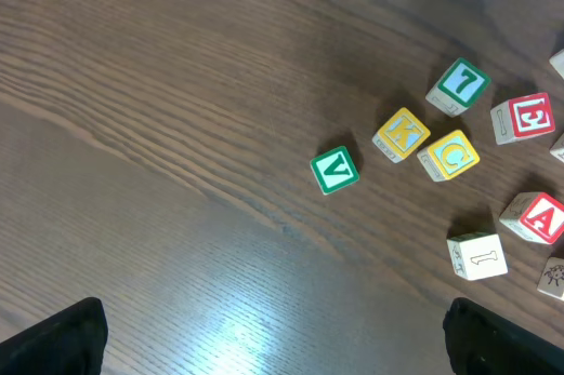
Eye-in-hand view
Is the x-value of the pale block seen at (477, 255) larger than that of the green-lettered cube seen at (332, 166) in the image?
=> yes
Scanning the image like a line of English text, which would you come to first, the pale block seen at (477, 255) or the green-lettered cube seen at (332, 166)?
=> the green-lettered cube
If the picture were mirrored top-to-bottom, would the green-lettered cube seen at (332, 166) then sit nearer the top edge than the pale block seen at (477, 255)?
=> no
